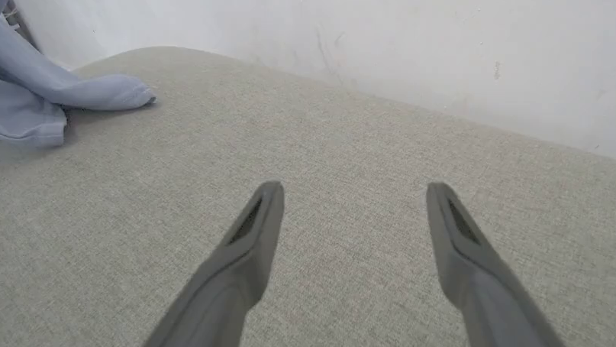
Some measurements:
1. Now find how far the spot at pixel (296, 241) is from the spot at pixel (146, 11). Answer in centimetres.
It's about 79.5 centimetres.
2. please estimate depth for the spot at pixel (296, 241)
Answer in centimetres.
The camera is 21.8 centimetres from the spot at pixel (296, 241).
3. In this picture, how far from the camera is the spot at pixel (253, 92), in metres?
0.401 metres, roughly.
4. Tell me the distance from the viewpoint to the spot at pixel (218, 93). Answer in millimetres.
Close to 398 millimetres.
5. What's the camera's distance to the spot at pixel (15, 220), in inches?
Maybe 10.6 inches.
